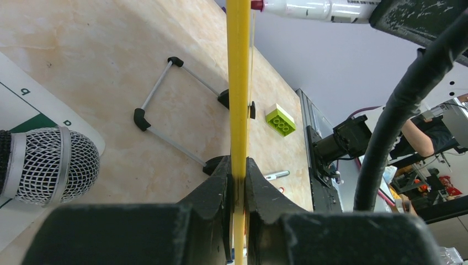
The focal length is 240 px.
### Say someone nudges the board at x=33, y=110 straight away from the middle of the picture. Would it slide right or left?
left

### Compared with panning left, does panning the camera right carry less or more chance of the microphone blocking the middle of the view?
less

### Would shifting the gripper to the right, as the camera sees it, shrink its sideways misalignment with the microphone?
no

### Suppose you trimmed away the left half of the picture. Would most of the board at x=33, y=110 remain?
no

